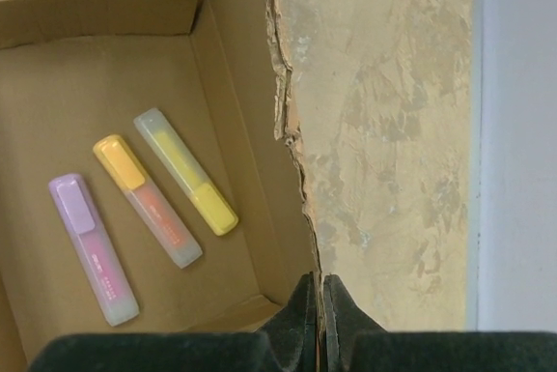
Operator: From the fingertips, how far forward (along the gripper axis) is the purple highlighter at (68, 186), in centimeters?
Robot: 12.8 cm.
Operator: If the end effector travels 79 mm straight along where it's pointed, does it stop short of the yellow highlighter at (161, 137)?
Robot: Yes.
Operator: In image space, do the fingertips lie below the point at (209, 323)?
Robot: No.
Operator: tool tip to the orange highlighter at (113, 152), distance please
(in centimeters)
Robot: I'd put it at 23.8 cm.
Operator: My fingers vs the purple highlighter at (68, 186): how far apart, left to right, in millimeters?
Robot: Should be 187 mm to the left.
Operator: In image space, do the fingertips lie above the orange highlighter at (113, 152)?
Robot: No.
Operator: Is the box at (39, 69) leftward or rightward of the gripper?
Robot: I'm going with left.
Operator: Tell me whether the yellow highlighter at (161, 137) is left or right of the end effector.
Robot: That's left.
